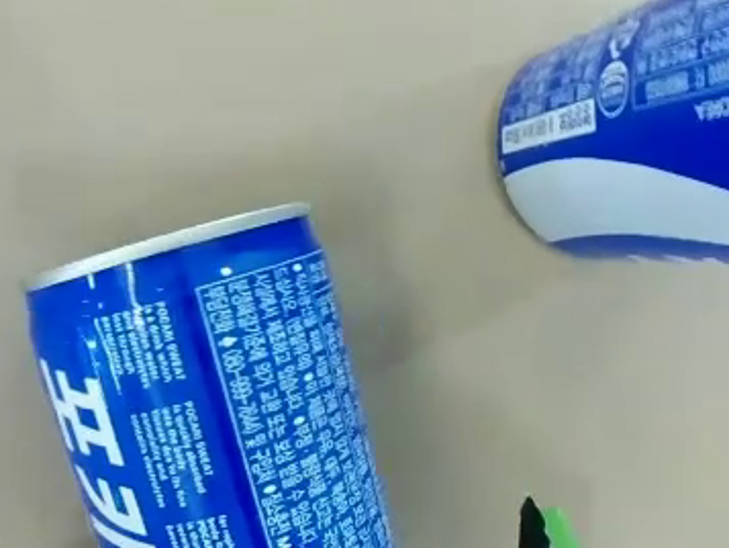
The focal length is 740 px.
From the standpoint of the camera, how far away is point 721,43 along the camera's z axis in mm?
94

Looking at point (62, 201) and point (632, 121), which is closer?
point (632, 121)

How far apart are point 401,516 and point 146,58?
116 mm

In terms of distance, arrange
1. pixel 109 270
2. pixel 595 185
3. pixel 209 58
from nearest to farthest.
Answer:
pixel 109 270
pixel 595 185
pixel 209 58

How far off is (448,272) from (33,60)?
0.334ft

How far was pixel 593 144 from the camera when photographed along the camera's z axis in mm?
127

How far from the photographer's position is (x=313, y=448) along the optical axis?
107 mm

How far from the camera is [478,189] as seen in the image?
0.167 metres

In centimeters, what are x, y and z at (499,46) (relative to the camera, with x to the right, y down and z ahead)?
(3.2, -5.4, 16.9)

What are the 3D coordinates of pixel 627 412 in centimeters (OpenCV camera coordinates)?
(6.8, 3.4, 17.9)

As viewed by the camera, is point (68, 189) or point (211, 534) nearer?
point (211, 534)

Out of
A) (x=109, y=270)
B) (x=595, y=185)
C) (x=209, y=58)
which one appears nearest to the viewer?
(x=109, y=270)

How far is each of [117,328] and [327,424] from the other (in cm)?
3.4

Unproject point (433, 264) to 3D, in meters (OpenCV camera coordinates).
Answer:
(0.016, -0.002, 0.165)

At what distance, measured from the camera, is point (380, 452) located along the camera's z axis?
0.162 meters

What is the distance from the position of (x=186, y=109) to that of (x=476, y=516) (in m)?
0.114

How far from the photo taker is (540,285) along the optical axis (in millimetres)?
172

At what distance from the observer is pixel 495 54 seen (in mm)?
168

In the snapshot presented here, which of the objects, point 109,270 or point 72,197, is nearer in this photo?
point 109,270

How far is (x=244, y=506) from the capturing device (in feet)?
0.332

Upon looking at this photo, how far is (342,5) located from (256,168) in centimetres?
4.2

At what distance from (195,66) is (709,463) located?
0.167 metres

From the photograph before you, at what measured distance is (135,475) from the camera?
100 mm
